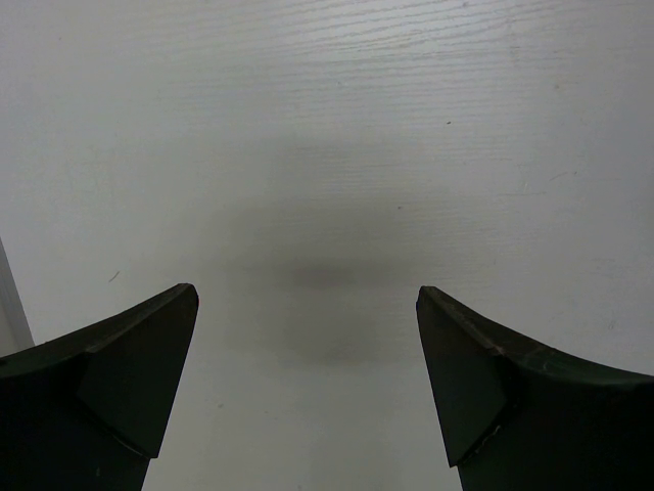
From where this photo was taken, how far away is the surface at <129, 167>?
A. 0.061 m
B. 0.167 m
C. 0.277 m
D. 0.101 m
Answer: C
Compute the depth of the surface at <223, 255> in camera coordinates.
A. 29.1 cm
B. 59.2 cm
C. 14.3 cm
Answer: A
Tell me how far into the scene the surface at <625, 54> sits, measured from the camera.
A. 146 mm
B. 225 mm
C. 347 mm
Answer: B
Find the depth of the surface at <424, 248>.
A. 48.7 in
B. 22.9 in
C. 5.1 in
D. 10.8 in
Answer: D
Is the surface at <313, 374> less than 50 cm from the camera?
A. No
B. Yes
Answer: B
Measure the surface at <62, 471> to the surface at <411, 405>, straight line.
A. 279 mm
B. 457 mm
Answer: A
